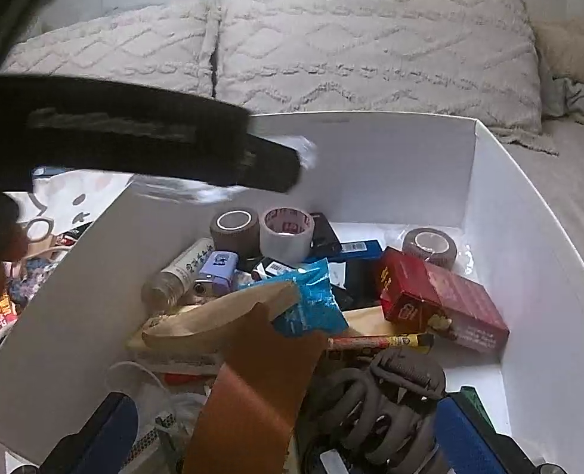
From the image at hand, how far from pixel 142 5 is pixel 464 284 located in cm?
109.8

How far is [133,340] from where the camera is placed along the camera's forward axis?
0.224 meters

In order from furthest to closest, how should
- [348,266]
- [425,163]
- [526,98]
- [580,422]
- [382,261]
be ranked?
[526,98] → [425,163] → [348,266] → [382,261] → [580,422]

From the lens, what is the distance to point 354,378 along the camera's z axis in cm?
16.9

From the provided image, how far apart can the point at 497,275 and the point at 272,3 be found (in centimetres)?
70.1

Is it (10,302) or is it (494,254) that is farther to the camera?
(10,302)

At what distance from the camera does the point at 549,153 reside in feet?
1.814

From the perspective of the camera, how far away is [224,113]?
8.3cm

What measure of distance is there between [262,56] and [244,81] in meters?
0.064

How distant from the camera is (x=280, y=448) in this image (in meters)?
0.146

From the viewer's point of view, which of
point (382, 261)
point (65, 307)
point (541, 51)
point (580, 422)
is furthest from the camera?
point (541, 51)

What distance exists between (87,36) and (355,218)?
797mm

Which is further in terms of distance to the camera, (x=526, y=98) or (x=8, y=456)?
(x=526, y=98)

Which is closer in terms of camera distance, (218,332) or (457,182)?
(218,332)

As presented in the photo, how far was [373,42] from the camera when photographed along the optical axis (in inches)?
24.42

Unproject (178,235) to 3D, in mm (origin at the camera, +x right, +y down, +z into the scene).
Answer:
(-95, -3, 302)

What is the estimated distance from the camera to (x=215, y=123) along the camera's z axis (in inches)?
3.26

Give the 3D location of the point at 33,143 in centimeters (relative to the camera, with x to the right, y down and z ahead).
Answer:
(-5.3, -2.2, 6.2)

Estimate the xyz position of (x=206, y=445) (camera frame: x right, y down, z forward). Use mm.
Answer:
(-39, 94, 145)

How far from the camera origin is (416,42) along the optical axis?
23.81 inches

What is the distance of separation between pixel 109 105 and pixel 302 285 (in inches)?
7.40

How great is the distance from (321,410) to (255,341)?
5.1 cm

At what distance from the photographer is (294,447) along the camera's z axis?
0.162 meters
